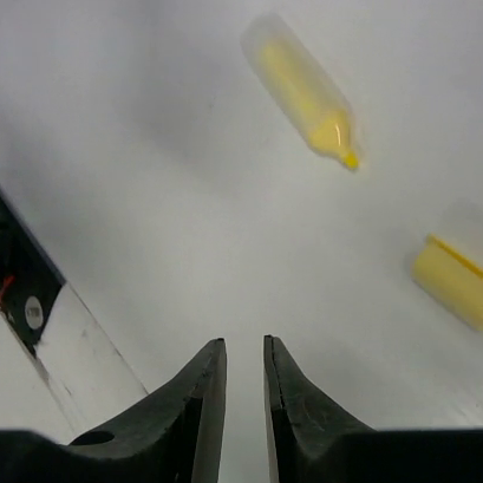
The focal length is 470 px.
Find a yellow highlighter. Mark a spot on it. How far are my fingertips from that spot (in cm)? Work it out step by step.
Where the fingertips would meet: pixel (244, 347), depth: about 14.9 cm
Yellow highlighter: pixel (294, 77), depth: about 24.8 cm
Ahead = object depth - fingertip depth = 24.8 - 14.9 = 9.9 cm
Right of the fingertips: about 2.3 cm
Down from the fingertips: about -13.1 cm
Distance = sqrt(ahead^2 + right^2 + down^2) = sqrt(9.9^2 + 2.3^2 + (-13.1)^2) = 16.6 cm
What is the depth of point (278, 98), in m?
0.257
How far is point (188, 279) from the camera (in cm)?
30.6
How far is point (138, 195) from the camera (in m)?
0.335
